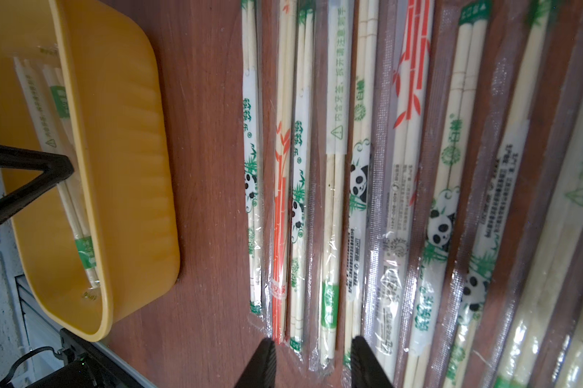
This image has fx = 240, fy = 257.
Work out how far the yellow storage box at x=128, y=159 is from the camera's viewpoint.
=> Approximately 16.6 centimeters.
What left-right and up-down translation of the end effector aligns it with the yellow storage box at x=128, y=159, leaving depth alone?
=> Move the gripper 13.1 centimeters left and 4.6 centimeters up.
